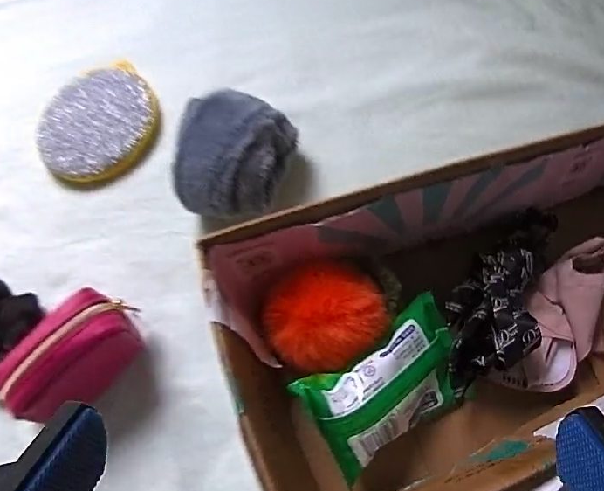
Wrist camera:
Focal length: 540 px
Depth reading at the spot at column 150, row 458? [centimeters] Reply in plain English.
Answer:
Roughly 32.3 cm.
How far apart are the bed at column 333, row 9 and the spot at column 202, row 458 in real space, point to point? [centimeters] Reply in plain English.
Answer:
The distance is about 38.6 cm.
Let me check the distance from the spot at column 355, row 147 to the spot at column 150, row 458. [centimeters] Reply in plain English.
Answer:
~26.6 cm
